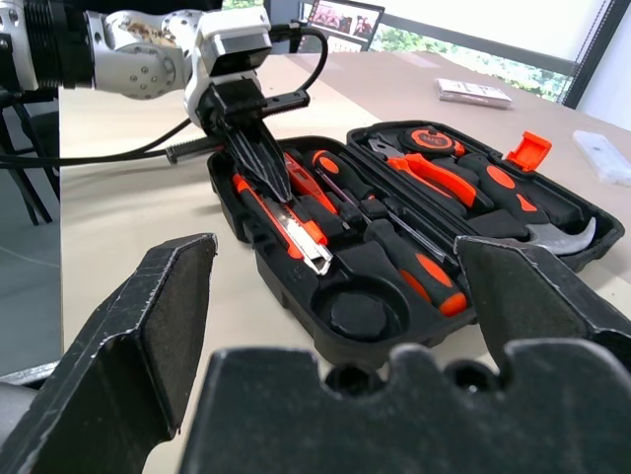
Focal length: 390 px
The photo places the surface at (385, 193) at a depth of 33.6 cm.
Between the surface at (333, 170) and the surface at (435, 90), the more distant from the lens is the surface at (435, 90).
Checking the surface at (267, 441) against the surface at (157, 334), the one with less depth is the surface at (267, 441).
Relative to the camera, the surface at (138, 198) sits at a depth of 32.9 cm.
Looking through the camera, the surface at (244, 165) is about 30.1 cm away.
In the real scene, the surface at (385, 193) and the surface at (138, 198) are separated by 21.1 cm, point to point.
